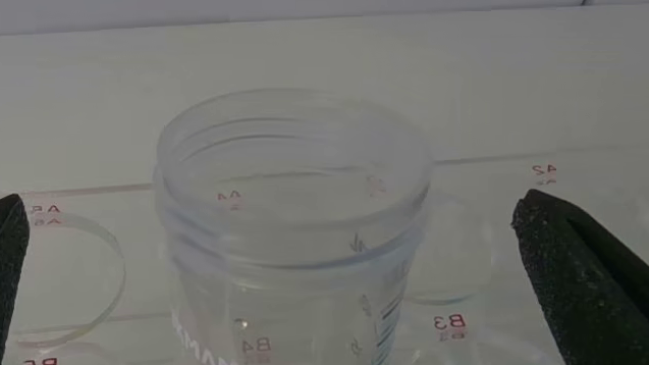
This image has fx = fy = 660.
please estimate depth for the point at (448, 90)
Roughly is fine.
The range from the camera to the point at (448, 90) is 0.28 metres.
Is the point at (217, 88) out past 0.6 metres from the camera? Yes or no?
No.
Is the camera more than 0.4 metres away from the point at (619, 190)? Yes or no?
No.
